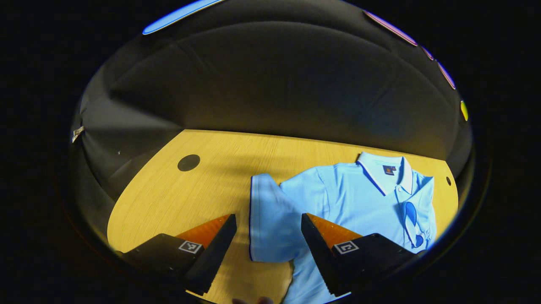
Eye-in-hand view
shirt position in the image ... (351, 198)
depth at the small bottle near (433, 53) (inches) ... Small bottle not found
Euclidean pixel (329, 175)–pixel (312, 188) (inches) ... 1.9
